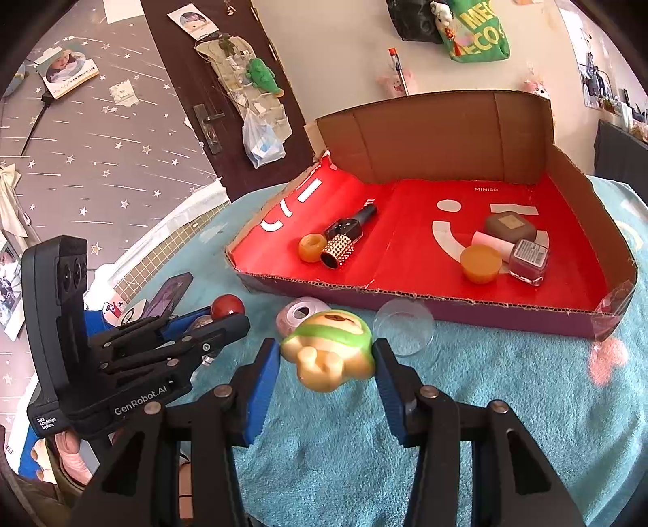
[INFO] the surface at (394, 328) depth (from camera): 154 mm
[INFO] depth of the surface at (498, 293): 165 mm
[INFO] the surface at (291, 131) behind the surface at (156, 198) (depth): 589 mm
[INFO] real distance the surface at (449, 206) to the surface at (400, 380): 264 mm
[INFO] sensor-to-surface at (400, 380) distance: 82 mm
